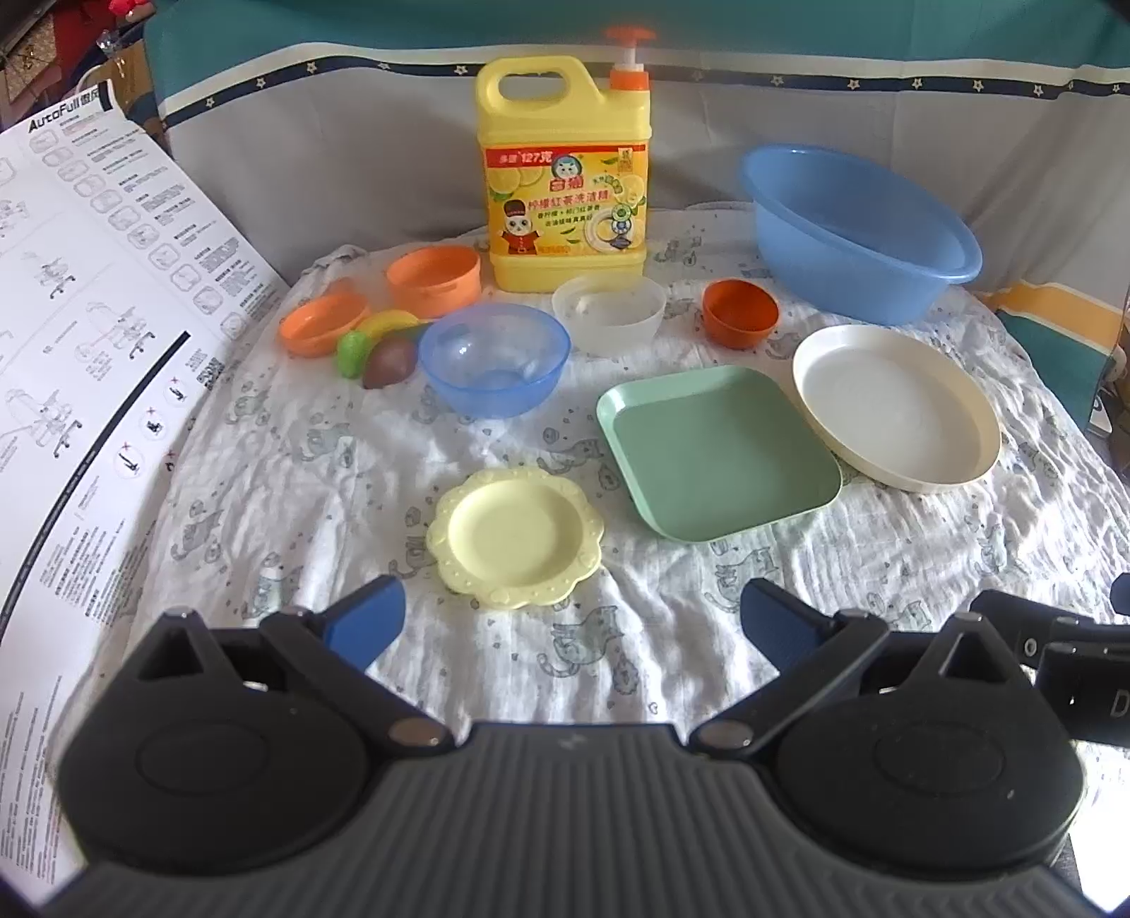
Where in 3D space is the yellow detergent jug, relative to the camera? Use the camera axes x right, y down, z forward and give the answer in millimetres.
[-4, -233, 408]
